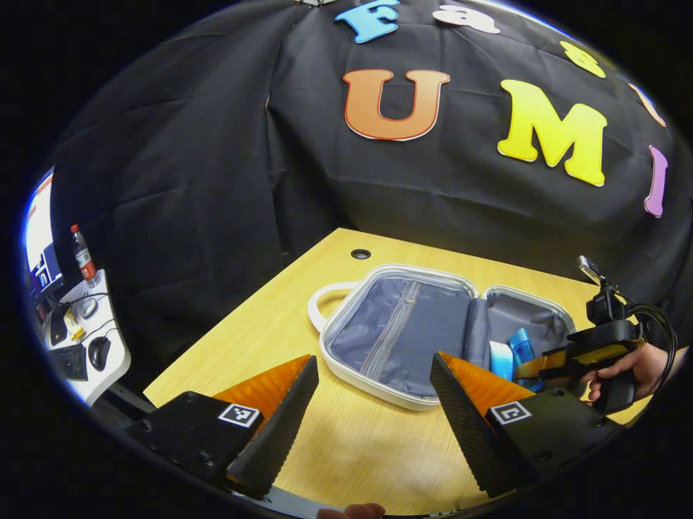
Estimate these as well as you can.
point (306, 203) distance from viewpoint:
73.0cm
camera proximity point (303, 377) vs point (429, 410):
point (303, 377)
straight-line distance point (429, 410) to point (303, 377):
20.1cm
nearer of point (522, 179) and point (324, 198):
point (522, 179)
